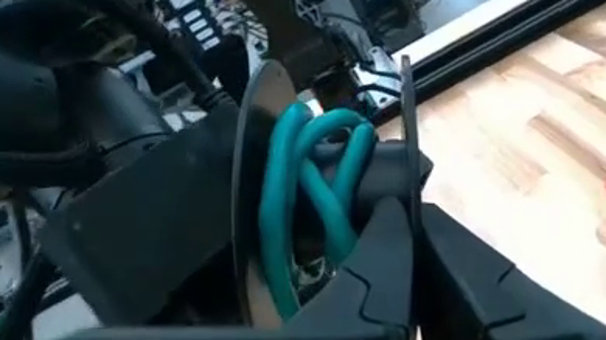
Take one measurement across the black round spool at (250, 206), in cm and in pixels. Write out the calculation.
Physical size ≈ 5.4 cm
Endpoints: (237, 287), (275, 62)
Apparent size = √((275 - 237)² + (287 - 62)²) = 228 px
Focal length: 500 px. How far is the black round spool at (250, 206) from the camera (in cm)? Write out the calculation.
Distance from the camera = focal length · physical size / apparent size = 500 · 5.4 / 228 = 11.8 cm
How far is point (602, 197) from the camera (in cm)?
38.0
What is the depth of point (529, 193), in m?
0.420
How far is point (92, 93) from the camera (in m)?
0.191
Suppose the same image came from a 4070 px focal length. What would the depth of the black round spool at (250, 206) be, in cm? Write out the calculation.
Distance from the camera = focal length · physical size / apparent size = 4070 · 5.4 / 228 = 96.4 cm
